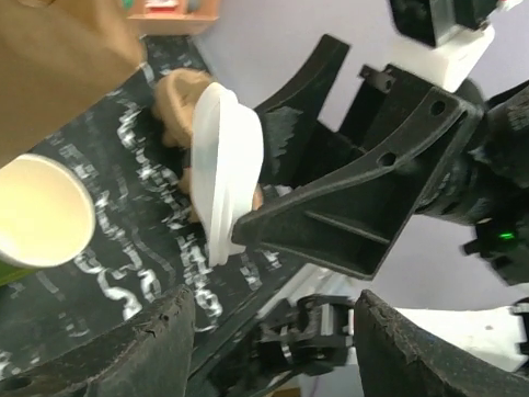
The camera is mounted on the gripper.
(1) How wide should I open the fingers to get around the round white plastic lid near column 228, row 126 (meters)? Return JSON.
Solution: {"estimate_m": 0.033}
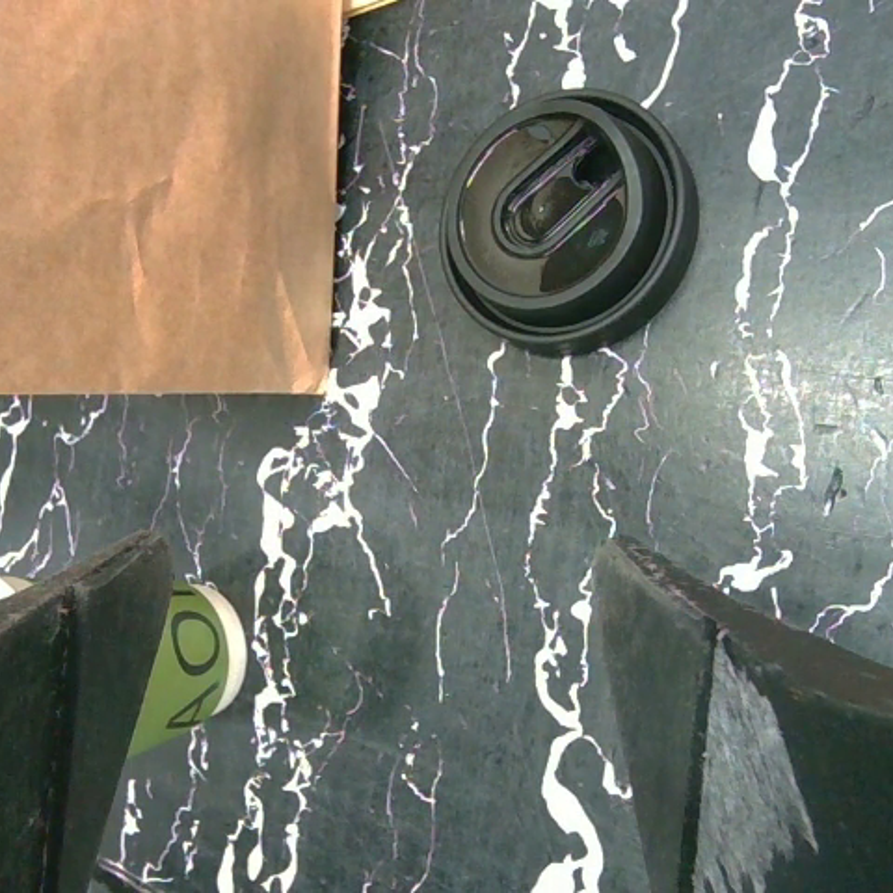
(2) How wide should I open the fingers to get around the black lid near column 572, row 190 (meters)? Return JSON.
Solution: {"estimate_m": 0.085}
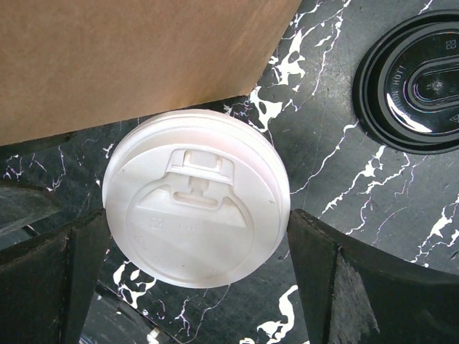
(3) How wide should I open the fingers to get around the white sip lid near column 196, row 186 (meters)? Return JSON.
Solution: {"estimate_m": 0.083}
